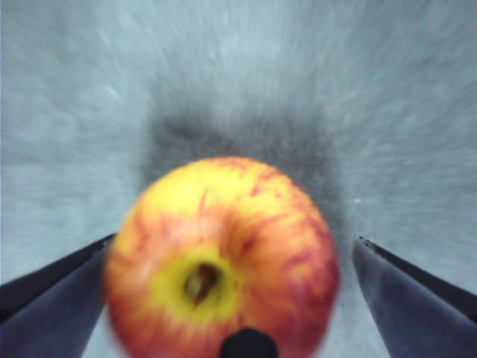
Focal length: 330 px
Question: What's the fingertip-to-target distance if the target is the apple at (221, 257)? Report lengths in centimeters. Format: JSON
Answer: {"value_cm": 4.6}

